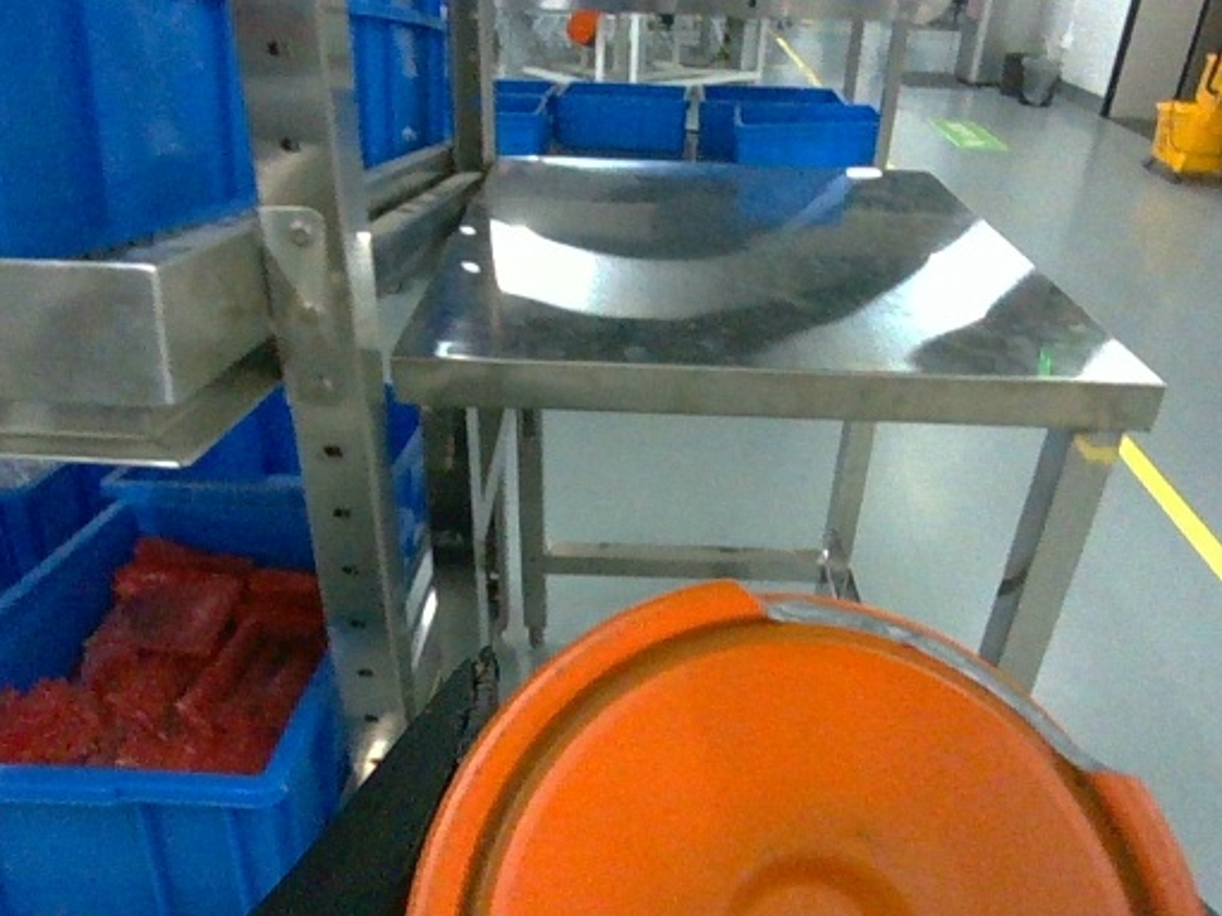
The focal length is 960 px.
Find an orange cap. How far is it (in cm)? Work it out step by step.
Position in the image: (749, 807)
Edges: (445, 802), (1151, 802)
Apparent size = 1151 - 445 = 706 px
Physical size ≈ 5.1 cm
Distance = focal length · physical size / apparent size = 960 · 5.1 / 706 = 6.9 cm
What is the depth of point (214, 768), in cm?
84.2
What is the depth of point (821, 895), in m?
0.068
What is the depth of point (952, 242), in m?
0.951
